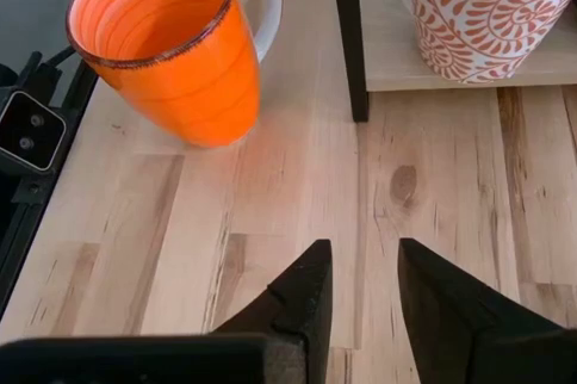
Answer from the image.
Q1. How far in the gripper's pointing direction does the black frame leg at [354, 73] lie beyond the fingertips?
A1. Approx. 125 mm.

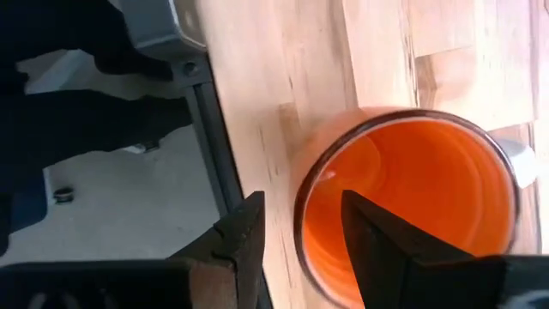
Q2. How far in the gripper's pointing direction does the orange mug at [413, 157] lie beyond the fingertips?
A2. Approx. 58 mm.

